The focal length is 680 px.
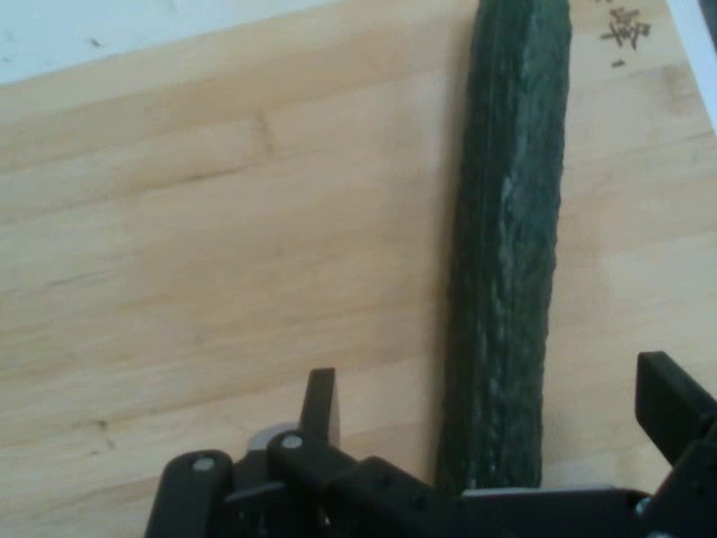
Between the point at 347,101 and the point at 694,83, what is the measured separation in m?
0.14

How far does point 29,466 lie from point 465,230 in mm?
194

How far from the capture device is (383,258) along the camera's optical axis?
276 millimetres

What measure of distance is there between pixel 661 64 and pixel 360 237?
0.14 meters

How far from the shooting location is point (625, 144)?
0.907 ft

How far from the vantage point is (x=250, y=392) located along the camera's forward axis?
268 mm

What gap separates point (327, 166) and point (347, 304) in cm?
6.0

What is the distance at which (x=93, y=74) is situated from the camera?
1.016ft

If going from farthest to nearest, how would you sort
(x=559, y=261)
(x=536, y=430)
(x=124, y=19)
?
(x=124, y=19) > (x=559, y=261) > (x=536, y=430)

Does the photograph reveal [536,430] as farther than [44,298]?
No

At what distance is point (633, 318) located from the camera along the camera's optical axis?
0.26 metres

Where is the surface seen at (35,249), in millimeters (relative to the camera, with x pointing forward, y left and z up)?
(292, 138, 8)

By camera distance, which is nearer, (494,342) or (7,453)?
(494,342)

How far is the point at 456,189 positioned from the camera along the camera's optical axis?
0.917 feet

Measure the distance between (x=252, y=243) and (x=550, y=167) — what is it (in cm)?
12.2

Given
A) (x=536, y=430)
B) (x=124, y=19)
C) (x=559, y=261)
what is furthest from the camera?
(x=124, y=19)

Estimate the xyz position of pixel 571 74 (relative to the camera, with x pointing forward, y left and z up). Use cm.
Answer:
(28.6, -8.9, 8.1)

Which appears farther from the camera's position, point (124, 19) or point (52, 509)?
point (124, 19)

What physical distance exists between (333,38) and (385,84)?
0.03m

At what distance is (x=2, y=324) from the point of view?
0.28 metres

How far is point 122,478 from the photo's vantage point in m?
0.27

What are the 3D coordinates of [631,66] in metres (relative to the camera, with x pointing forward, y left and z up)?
(0.284, -0.113, 0.084)

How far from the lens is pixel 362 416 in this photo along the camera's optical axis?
262 millimetres
